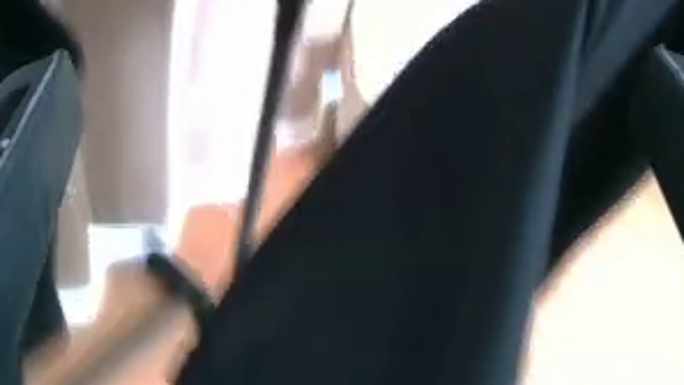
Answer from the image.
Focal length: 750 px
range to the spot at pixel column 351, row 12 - 46 inches
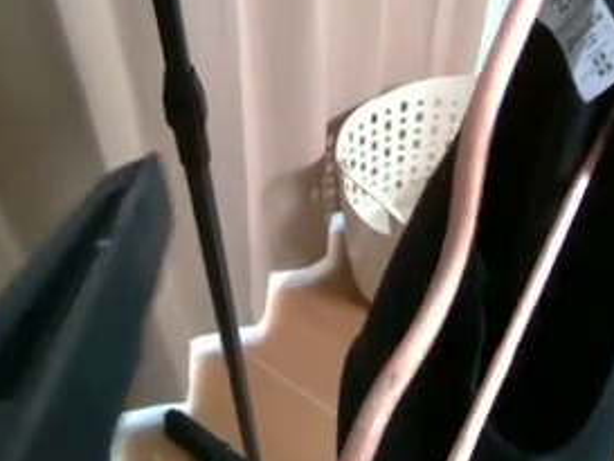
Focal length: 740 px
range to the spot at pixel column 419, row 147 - 52 inches
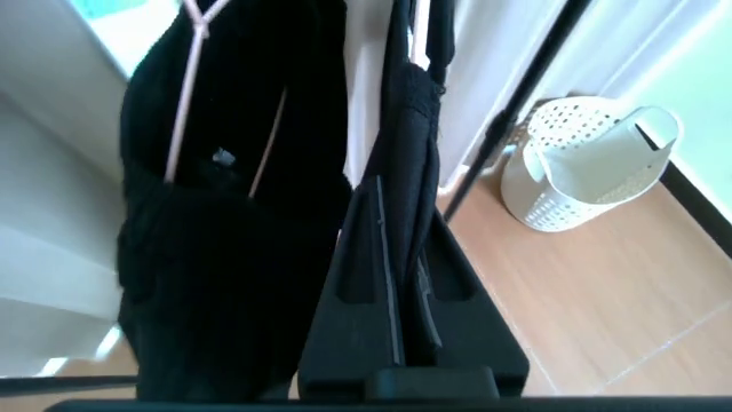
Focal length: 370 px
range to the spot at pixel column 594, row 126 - 49 inches
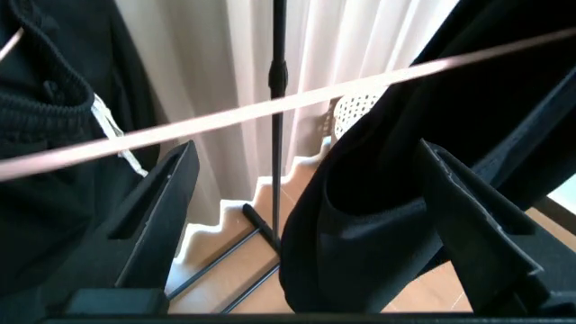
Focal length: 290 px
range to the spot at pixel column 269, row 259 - 45 inches
